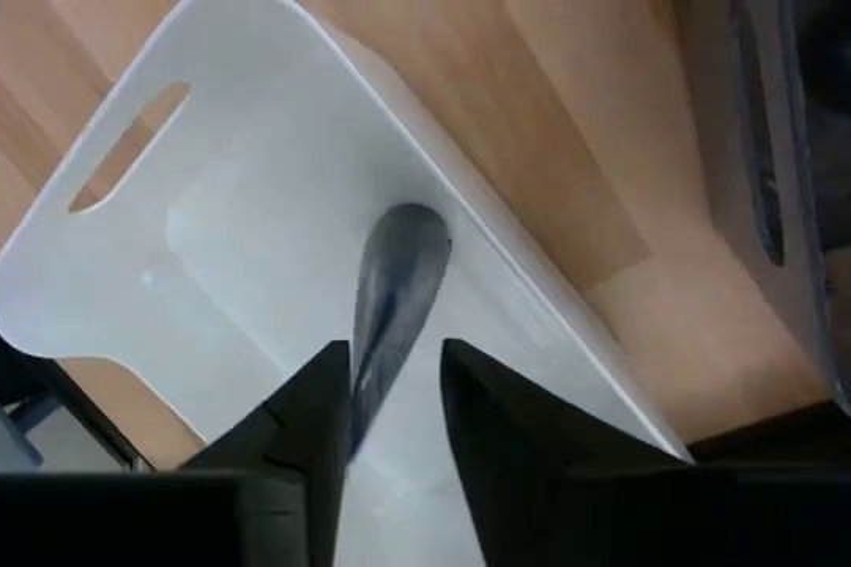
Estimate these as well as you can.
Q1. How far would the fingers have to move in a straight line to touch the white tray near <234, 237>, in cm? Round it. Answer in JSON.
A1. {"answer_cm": 13}

